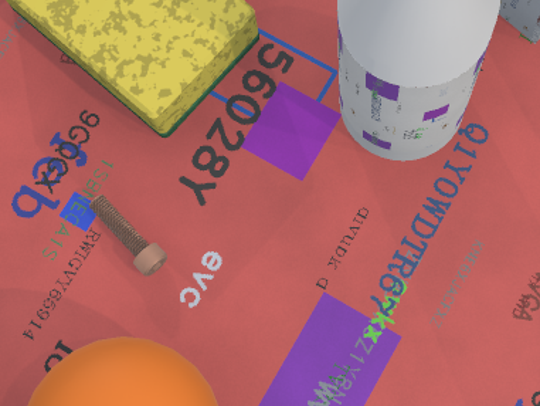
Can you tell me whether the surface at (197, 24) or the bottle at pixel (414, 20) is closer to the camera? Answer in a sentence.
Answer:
It's the bottle at pixel (414, 20).
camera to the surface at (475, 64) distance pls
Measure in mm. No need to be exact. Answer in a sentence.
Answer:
I'd say 365 millimeters.
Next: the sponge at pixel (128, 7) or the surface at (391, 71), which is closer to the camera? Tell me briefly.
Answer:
The surface at (391, 71).
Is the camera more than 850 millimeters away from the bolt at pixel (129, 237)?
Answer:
No.
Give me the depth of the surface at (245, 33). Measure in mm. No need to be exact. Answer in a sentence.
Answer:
It's 452 millimeters away.
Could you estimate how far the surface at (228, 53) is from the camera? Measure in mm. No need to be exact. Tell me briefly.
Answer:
Around 452 millimeters.
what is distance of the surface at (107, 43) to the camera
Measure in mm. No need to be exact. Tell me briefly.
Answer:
Approximately 443 millimeters.
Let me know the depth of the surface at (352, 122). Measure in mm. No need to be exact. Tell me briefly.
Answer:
About 441 millimeters.
